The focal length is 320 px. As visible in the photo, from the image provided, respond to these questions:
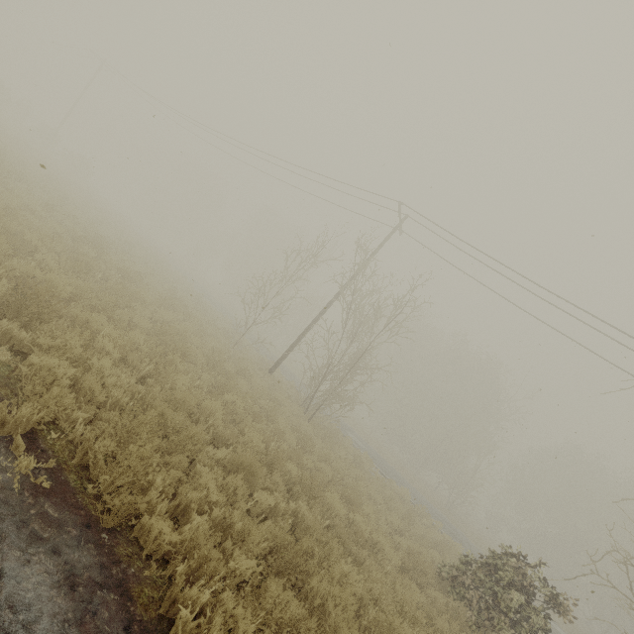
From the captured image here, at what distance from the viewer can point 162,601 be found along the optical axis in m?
3.21

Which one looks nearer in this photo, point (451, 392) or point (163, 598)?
point (163, 598)

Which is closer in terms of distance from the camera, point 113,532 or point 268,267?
point 113,532

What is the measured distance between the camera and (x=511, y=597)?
7.20 m

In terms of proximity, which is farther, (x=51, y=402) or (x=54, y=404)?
(x=54, y=404)

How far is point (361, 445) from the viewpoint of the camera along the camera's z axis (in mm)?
21469

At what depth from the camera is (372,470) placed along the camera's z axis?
56.9 ft

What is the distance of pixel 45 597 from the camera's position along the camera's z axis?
8.55 ft

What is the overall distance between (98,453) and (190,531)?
4.85 ft

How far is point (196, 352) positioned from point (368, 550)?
23.5 ft

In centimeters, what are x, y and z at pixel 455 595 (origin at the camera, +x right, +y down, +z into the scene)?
(373, 753, 856)

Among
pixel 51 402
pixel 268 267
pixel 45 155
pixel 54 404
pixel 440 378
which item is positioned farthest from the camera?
pixel 268 267

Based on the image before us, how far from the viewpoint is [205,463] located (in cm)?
558

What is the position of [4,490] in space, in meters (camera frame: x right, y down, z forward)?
(-3.00, 1.67, 3.04)

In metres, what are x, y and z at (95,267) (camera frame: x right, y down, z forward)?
(-6.82, -1.51, 9.76)

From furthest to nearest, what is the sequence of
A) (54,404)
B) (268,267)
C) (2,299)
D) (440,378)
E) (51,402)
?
1. (268,267)
2. (440,378)
3. (2,299)
4. (54,404)
5. (51,402)

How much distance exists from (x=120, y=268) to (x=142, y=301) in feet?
9.62

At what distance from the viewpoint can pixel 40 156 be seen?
25.7 meters

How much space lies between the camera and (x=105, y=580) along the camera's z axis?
3014 millimetres

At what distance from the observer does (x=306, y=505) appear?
23.2 feet
